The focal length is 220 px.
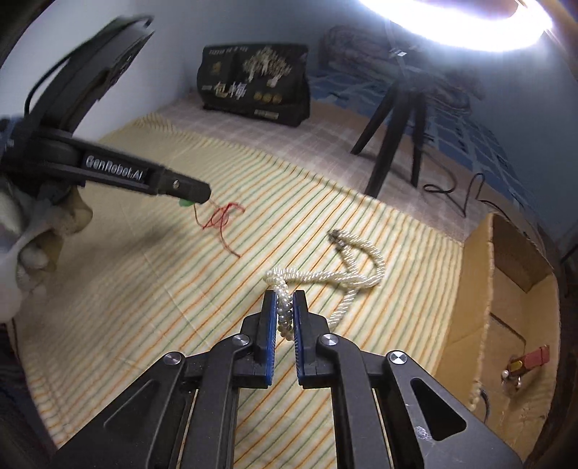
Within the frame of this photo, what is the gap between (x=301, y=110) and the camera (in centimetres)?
34.9

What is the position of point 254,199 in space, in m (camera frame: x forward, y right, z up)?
(0.242, -0.032, 0.044)

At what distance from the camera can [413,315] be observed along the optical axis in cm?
16.8

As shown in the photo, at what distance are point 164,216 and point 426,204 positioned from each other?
0.33 m

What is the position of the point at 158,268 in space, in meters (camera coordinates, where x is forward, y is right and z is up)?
(0.187, -0.120, -0.027)

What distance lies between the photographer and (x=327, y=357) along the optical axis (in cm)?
6.9

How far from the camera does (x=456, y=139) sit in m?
0.49

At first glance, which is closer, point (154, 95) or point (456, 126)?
point (154, 95)

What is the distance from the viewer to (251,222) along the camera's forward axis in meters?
0.22

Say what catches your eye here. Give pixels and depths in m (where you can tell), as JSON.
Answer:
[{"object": "white pearl necklace", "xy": [347, 274]}, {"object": "striped cloth", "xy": [181, 289], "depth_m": 0.177}, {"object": "red cord", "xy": [222, 220]}, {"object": "open cardboard box", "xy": [513, 299]}]

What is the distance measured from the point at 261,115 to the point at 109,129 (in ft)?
1.17

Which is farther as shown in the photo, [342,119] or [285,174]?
[342,119]

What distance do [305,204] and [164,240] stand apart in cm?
15.5

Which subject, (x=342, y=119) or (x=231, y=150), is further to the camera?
(x=342, y=119)

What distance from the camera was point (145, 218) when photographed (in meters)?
0.22

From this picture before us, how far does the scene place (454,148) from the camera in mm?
433

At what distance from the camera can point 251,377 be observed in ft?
0.20
